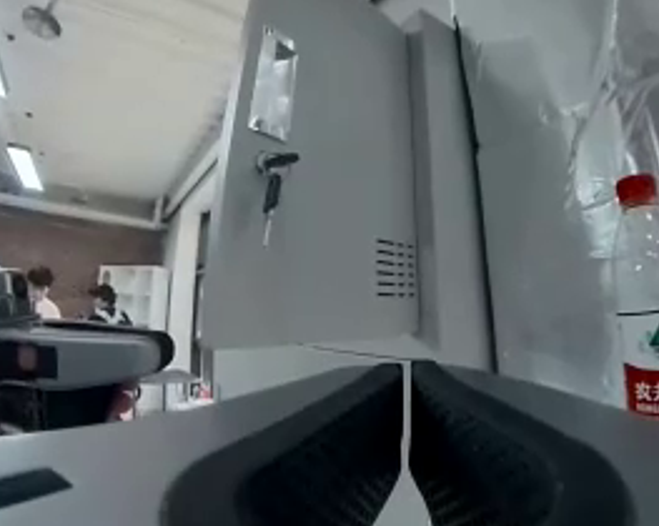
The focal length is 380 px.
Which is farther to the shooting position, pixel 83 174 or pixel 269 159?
pixel 83 174

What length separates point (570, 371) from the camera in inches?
13.65

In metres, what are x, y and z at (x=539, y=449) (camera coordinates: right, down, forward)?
(0.038, 0.037, 0.064)

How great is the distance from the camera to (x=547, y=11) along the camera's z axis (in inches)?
13.97

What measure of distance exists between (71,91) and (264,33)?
2.989 m

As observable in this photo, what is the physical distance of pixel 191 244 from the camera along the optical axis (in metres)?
4.402

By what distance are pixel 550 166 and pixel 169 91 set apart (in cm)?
276.2

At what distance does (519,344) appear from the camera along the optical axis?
402 millimetres

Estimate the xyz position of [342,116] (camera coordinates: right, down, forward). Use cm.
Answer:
(1.0, -15.2, 37.6)

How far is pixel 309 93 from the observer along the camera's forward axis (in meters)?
0.347

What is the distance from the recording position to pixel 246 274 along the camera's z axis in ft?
0.955

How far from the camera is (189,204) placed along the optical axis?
433.1cm

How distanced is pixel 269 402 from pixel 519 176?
16.32 inches

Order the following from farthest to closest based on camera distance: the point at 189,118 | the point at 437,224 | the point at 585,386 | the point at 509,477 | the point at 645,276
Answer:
the point at 189,118 → the point at 437,224 → the point at 585,386 → the point at 645,276 → the point at 509,477

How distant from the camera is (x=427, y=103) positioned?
44.4 cm

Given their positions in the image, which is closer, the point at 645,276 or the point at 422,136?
the point at 645,276

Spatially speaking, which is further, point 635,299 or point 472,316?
point 472,316

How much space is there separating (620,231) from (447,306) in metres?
0.210

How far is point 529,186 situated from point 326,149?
239 millimetres

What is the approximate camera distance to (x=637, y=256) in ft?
0.747

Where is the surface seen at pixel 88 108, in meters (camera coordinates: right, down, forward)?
(-1.950, -1.113, 2.683)

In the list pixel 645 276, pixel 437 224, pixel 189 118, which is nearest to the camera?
pixel 645 276

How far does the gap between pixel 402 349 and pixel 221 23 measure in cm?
205.2
